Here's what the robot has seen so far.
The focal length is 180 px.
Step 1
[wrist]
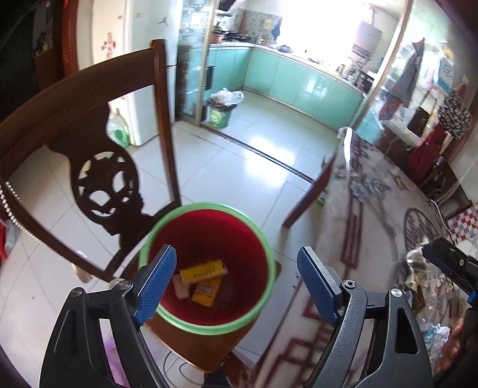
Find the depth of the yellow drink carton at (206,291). 1.5 feet
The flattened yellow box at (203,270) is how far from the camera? 1.5 feet
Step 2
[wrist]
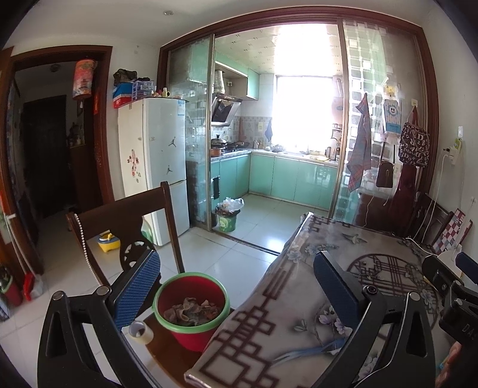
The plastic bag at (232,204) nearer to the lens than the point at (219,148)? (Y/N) Y
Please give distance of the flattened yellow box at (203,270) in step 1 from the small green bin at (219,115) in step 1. 4.9 feet
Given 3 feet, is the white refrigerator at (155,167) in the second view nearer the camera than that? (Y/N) N
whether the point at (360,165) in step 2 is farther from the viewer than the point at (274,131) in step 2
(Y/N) N
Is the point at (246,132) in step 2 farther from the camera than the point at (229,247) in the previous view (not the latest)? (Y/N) Y
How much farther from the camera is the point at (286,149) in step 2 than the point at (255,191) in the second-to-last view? 6.2 feet
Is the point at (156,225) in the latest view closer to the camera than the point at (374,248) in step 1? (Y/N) N
